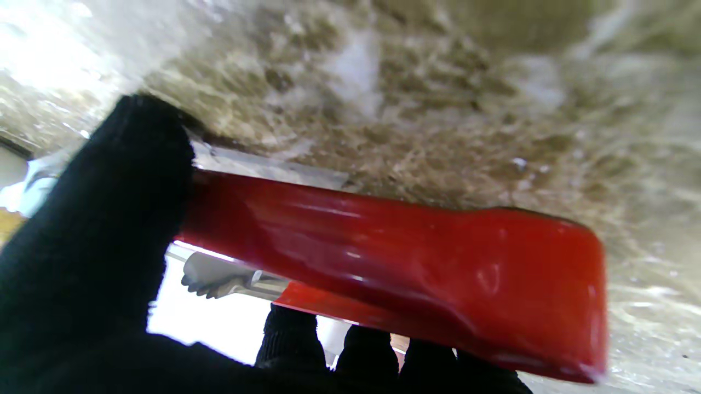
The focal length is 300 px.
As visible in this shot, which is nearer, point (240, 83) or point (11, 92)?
point (240, 83)

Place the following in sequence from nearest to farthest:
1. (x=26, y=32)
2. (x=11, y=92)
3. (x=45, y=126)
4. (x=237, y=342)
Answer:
1. (x=26, y=32)
2. (x=11, y=92)
3. (x=45, y=126)
4. (x=237, y=342)

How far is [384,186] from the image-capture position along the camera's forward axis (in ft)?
0.246

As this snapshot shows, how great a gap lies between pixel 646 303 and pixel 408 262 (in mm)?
66

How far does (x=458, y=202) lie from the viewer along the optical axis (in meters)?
0.069

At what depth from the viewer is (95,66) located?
77 millimetres

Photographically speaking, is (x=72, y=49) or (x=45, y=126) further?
(x=45, y=126)

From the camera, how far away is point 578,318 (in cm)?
5.4

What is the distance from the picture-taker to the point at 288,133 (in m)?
0.070

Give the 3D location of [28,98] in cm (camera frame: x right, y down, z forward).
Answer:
(-12.8, -4.1, 11.5)

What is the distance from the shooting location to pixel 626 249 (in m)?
0.061

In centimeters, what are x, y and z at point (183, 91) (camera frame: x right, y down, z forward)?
(-4.1, -2.7, 7.1)

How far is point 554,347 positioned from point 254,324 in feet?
1.807

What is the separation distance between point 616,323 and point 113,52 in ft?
0.519

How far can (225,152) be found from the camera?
0.297 feet

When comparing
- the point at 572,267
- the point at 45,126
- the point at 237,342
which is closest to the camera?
the point at 572,267

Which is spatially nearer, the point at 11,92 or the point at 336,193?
the point at 336,193

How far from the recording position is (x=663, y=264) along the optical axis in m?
0.060

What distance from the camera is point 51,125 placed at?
0.134 meters

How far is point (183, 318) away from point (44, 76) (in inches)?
21.32

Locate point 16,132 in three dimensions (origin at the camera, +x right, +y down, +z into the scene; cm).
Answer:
(-20.1, -4.1, 17.4)

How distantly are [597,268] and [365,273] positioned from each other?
0.045 meters

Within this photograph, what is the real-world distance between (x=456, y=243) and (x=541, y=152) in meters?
0.023
